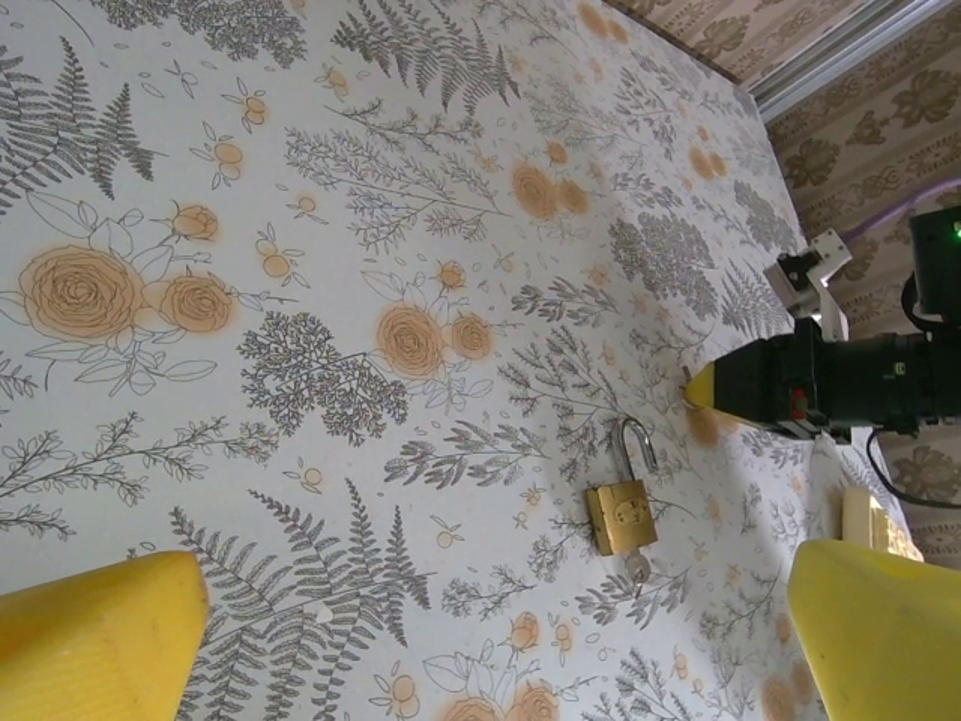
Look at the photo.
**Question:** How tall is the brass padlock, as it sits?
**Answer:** 1.8 cm

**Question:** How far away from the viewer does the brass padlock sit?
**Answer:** 34.4 cm

